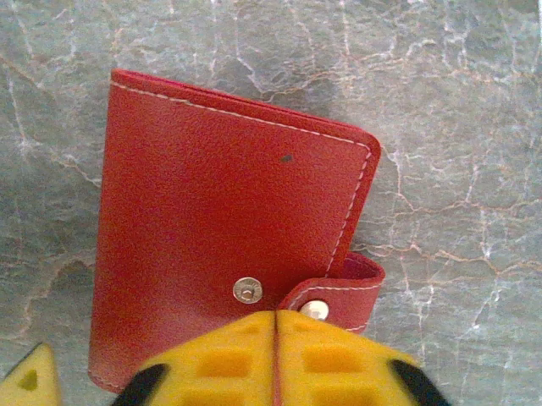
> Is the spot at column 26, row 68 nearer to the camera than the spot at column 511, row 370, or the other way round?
the spot at column 26, row 68
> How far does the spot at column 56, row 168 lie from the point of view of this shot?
10.8 centimeters
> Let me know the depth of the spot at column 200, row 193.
8.8 centimeters
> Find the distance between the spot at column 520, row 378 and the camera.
13.1 centimeters
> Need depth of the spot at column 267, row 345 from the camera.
7.1 centimeters
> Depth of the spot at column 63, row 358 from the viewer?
13.3 centimeters
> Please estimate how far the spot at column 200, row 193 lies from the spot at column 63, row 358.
10.4 centimeters
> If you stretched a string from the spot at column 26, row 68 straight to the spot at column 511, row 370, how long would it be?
20.2 centimeters
